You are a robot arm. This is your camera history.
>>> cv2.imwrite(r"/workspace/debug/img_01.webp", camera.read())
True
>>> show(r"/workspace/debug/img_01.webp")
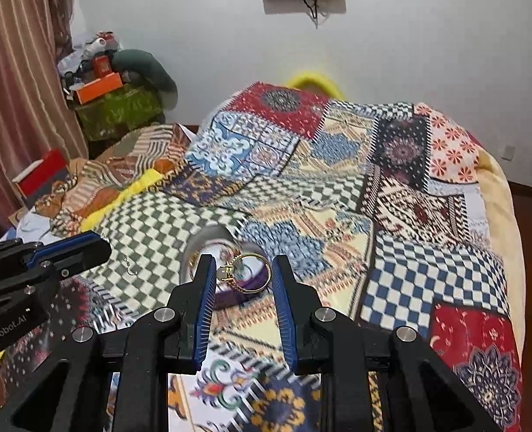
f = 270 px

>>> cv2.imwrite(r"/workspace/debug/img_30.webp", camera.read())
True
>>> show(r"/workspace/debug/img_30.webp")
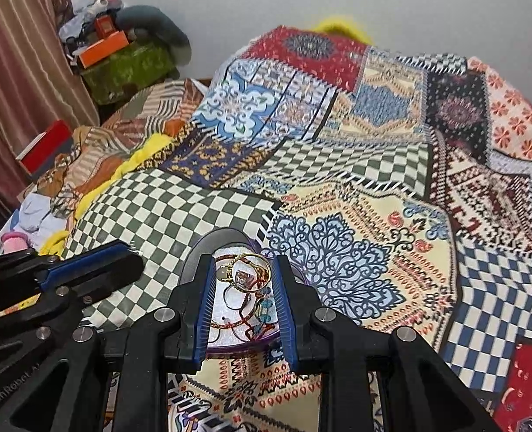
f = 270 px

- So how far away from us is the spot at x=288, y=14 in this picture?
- 102.3 cm.
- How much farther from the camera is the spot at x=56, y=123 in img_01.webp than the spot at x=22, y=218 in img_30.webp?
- 71.5 cm.
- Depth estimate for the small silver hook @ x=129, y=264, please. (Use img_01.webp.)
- 31.7 cm.
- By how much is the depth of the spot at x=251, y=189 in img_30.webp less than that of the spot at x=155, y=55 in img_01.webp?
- 114.7 cm.
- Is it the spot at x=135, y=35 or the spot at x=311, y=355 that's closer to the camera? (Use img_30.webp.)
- The spot at x=311, y=355.
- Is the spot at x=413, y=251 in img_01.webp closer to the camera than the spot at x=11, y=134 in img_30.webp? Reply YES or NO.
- YES.
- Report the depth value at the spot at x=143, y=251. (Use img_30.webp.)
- 24.4 cm.
